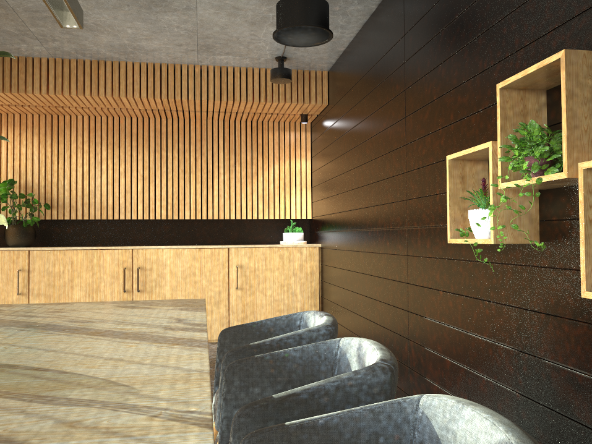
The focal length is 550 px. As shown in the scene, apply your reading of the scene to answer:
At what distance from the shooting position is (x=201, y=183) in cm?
803

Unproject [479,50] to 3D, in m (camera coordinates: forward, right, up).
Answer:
(3.19, 1.07, 1.00)

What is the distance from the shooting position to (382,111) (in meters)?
4.91

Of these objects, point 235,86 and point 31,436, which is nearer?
point 31,436

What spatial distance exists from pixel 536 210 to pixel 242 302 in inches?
202

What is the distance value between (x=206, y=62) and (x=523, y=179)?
5.10 m

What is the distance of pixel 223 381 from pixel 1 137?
379 cm

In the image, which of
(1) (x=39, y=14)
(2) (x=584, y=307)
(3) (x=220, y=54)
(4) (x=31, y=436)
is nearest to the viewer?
(4) (x=31, y=436)

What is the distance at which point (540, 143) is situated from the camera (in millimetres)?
2194

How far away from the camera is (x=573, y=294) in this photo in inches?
93.9

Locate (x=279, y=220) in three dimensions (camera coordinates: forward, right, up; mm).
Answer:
(8207, -240, 23)

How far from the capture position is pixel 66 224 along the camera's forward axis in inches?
303

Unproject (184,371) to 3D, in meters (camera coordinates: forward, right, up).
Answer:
(1.82, -0.37, -0.50)

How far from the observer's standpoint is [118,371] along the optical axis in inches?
72.3

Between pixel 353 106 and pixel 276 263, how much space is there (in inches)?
98.6

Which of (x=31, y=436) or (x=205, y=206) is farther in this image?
(x=205, y=206)

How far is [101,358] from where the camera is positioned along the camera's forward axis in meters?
2.04

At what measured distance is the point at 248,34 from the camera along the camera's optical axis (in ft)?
18.8

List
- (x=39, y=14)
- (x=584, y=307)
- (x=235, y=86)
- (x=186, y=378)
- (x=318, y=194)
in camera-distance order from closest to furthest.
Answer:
(x=186, y=378), (x=584, y=307), (x=39, y=14), (x=235, y=86), (x=318, y=194)

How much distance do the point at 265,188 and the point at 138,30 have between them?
301cm

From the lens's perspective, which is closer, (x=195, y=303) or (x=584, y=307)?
(x=584, y=307)

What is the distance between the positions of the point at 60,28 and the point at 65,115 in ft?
7.10

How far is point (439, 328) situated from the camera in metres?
3.74
